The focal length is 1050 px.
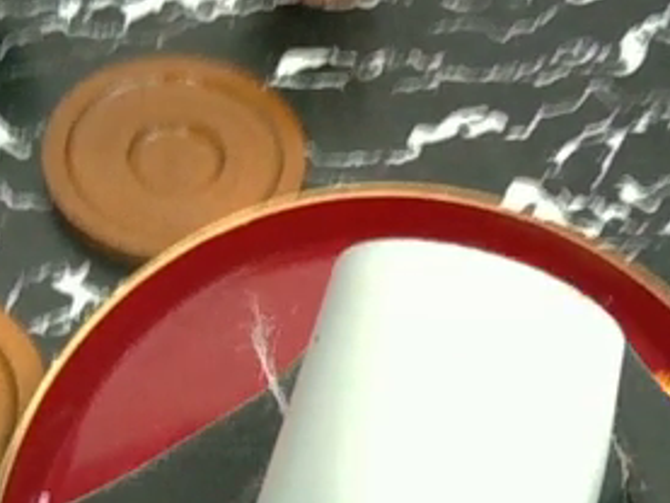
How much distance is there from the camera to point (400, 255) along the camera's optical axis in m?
0.101

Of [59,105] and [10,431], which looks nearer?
[10,431]

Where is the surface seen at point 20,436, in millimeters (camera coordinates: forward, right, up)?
(379, -103, -62)

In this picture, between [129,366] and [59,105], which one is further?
[59,105]

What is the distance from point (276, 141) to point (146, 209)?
66 millimetres

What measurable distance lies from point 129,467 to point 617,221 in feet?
0.824

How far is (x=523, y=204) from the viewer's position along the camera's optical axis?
1.639ft

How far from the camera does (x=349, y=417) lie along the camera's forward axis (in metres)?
0.092

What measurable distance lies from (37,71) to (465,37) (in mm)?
211

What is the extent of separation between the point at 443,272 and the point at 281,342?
34.4 centimetres

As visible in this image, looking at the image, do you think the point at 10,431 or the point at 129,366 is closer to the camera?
the point at 10,431

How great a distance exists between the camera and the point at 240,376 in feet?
1.405

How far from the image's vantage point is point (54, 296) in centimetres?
44.0

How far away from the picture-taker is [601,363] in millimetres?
99

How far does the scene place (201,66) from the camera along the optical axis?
1.635 feet

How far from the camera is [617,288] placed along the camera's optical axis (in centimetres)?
45.8

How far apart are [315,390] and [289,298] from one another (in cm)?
35.3

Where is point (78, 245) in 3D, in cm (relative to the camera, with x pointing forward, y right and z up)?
(45.4, -10.2, 0.3)

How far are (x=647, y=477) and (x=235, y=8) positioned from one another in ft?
1.578

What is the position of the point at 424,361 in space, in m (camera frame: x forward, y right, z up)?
(0.093, 0.008, -0.010)

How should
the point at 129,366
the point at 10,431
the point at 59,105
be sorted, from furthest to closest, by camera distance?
the point at 59,105
the point at 129,366
the point at 10,431

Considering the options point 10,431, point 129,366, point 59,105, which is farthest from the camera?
point 59,105

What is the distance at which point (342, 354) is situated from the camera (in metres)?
0.097
